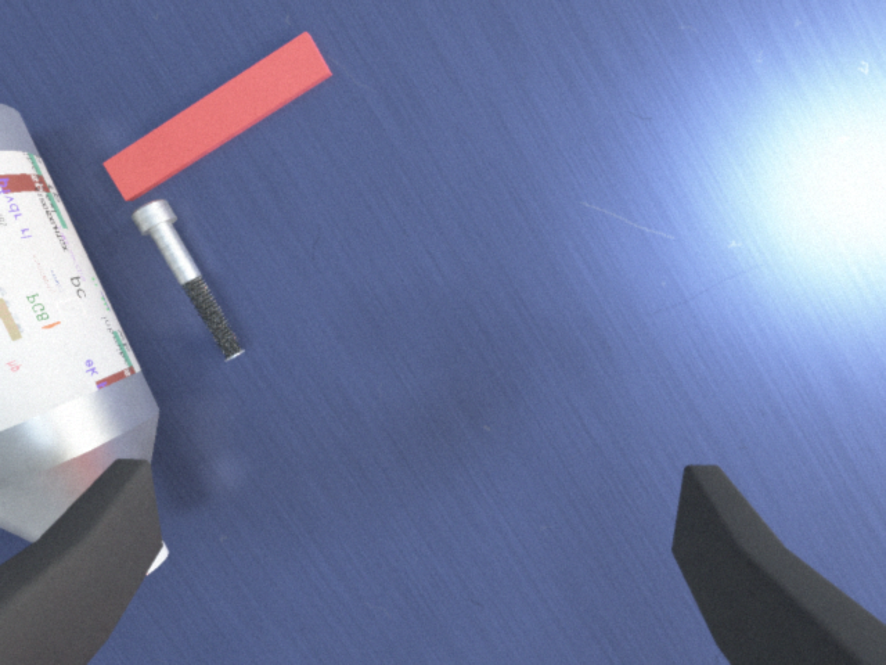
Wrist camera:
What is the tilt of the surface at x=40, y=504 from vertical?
55°
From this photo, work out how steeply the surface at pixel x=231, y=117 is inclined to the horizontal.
0°
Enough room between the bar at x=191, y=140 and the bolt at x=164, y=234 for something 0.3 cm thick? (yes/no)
yes
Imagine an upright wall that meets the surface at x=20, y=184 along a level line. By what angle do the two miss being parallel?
10°
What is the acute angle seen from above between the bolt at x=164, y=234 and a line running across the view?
62°
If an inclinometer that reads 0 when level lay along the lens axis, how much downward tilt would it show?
78°
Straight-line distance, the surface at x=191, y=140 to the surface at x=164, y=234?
3.2 cm
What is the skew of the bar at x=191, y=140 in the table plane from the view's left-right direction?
29°
